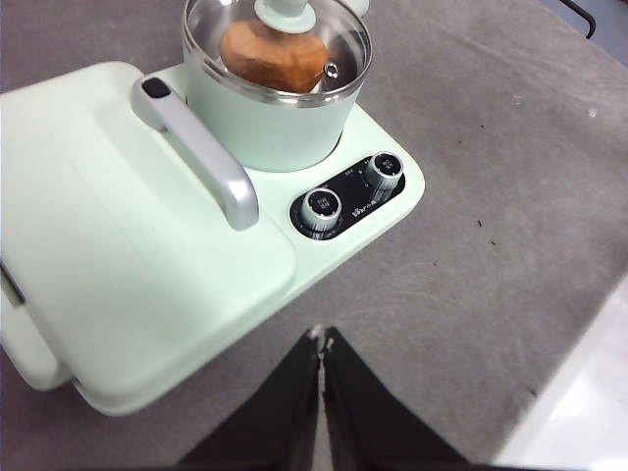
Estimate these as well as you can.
Estimate where the knob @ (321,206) is relative to the camera in 3D, returning x, y, z in inches with axes x right, y down, z forward.
Answer:
(0.0, -1.0, 14.9)
How is the lid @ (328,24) positioned relative to the camera? Give its x, y, z in inches, where the axes are x right, y down, z forward.
Answer:
(0.2, -7.3, 15.3)
